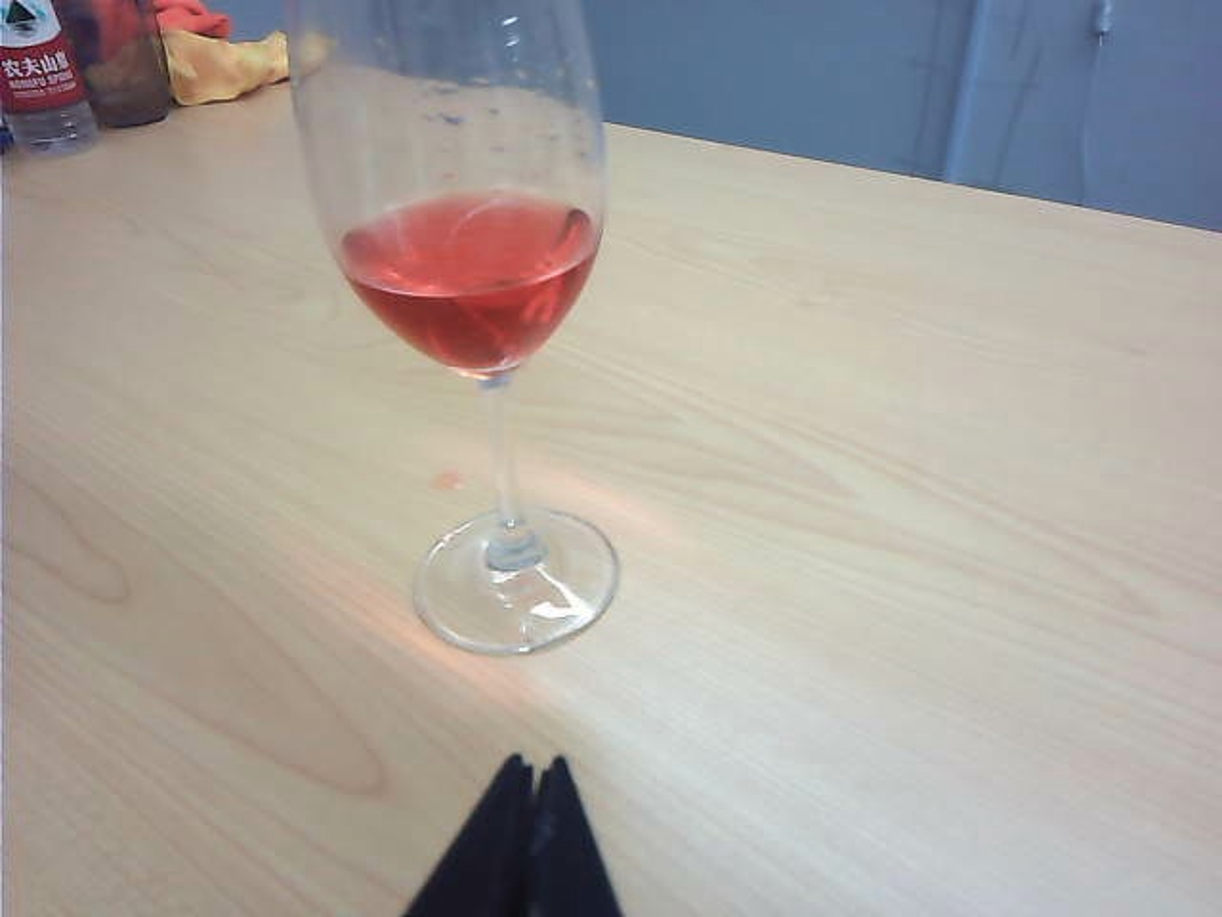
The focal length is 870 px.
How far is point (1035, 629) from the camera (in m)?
0.29
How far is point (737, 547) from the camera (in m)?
0.33
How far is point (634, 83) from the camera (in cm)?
203.7
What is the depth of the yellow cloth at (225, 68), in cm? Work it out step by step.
True span ≈ 5.5 cm
Edge pixels: (225, 41), (225, 100)
Span in the image = 100 − 41 = 59 px
Depth = focal length × true span / span in the image = 870 × 5.5 / 59 = 81.1 cm
